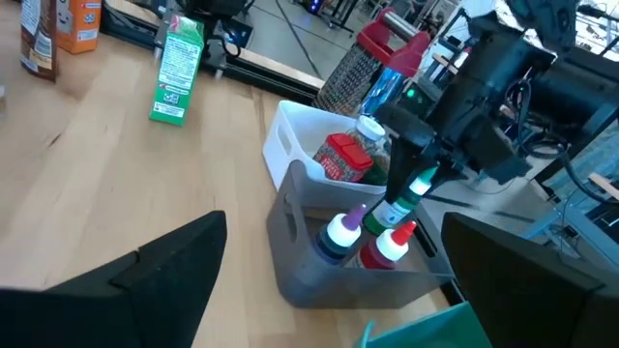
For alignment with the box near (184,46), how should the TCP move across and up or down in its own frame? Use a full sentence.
Aligning the claw with the box near (184,46) in the end effector's frame takes 6.0in left and 2.5in up.
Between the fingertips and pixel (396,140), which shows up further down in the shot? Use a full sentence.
The fingertips are further down in the shot.
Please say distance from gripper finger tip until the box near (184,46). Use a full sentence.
From the fingertips, the distance to the box near (184,46) comes to 13.2in.
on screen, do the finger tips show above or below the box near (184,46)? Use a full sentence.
The finger tips appear below the box near (184,46) in the photo.
